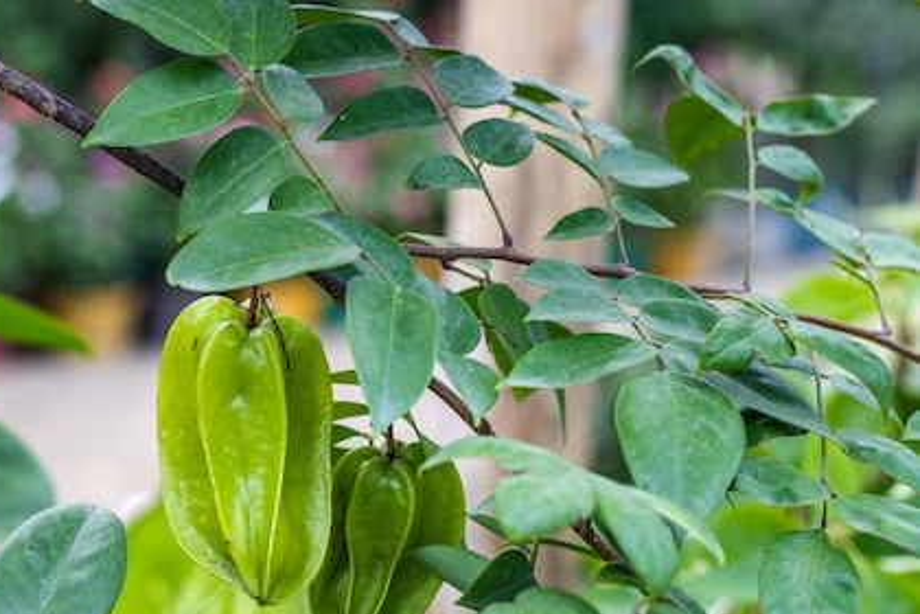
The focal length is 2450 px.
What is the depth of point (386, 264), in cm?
74.2
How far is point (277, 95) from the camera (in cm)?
78.4
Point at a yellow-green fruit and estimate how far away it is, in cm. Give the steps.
Location: (246, 446)
Opposite edges: (226, 299), (266, 601)
Size in pixels = √((266 − 226)² + (601 − 299)²) = 305 px
Real size ≈ 9.7 cm
Distance from the camera = focal length × real size / size in pixels = 2450 × 9.7 / 305 = 77.9 cm
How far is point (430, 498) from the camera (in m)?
0.79
